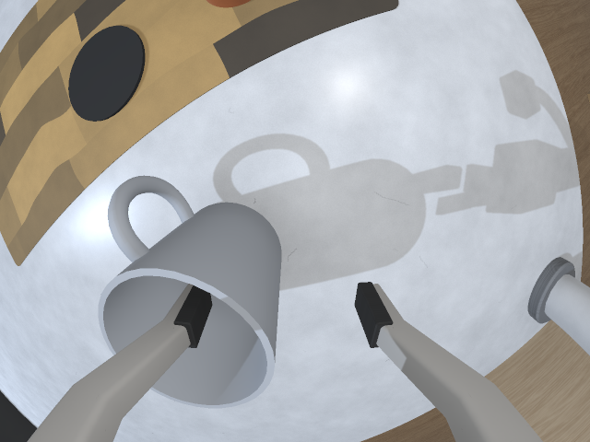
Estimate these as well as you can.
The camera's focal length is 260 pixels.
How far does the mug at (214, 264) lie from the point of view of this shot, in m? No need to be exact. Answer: 0.10 meters
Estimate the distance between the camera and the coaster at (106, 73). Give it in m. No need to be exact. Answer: 0.15 meters
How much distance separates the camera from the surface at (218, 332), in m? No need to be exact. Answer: 0.16 meters
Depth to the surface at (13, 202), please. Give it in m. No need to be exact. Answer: 0.18 meters
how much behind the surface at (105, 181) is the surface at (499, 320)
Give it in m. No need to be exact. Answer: 0.05 meters
